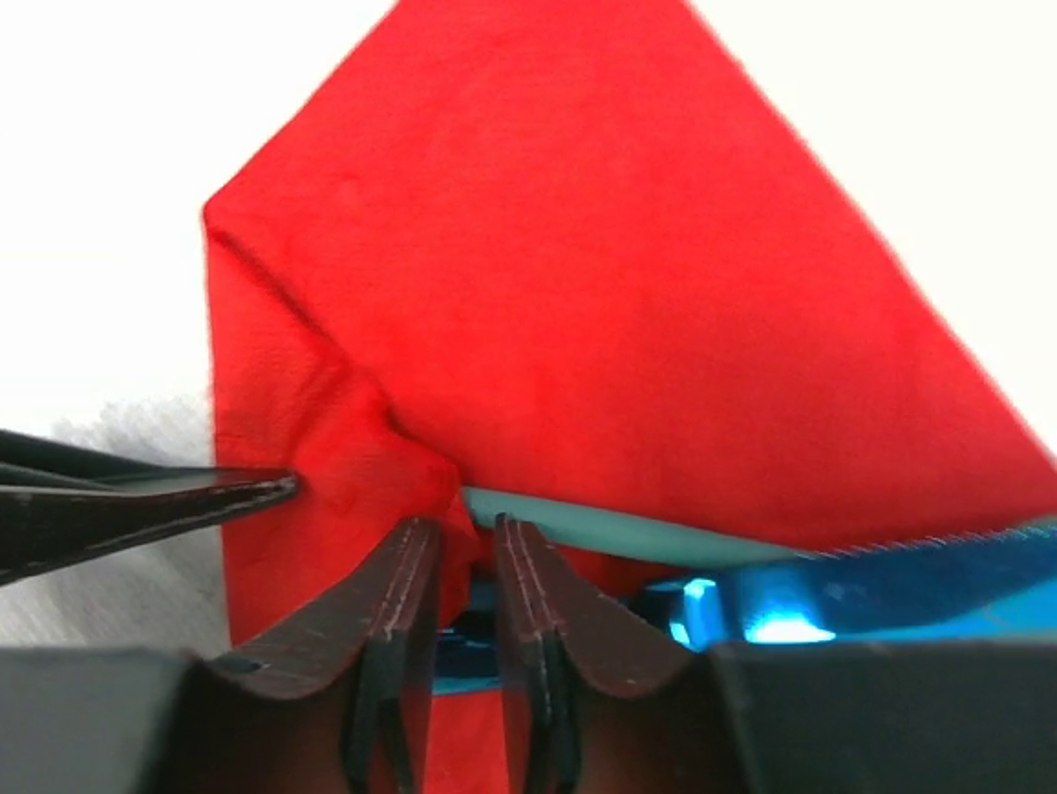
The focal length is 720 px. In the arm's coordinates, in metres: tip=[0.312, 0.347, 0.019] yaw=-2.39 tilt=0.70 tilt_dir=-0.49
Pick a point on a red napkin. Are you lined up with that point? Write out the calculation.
Red napkin: at (538, 260)
Spot straight below the gripper: (461, 515)
Error right in the picture ≈ 0.014 m
Error up in the picture ≈ 0.054 m
Picture right, in the arm's axes = (cos(yaw), sin(yaw)) = (cos(-2.39), sin(-2.39)) = (-0.731, -0.683)
Picture up, in the arm's axes = (-sin(yaw), cos(yaw)) = (0.683, -0.731)
Move = error right * picture right + error up * picture up = 0.014 * (-0.731, -0.683) + 0.054 * (0.683, -0.731) = (0.027, -0.049) m
Goal = tip + move = (0.312, 0.347) + (0.027, -0.049) = (0.339, 0.298) m
Distance to move = sqrt(0.027^2 + (-0.049)^2) = 0.056 m
Lined up (within 0.02 m)? 0.056 >= 0.02, so no
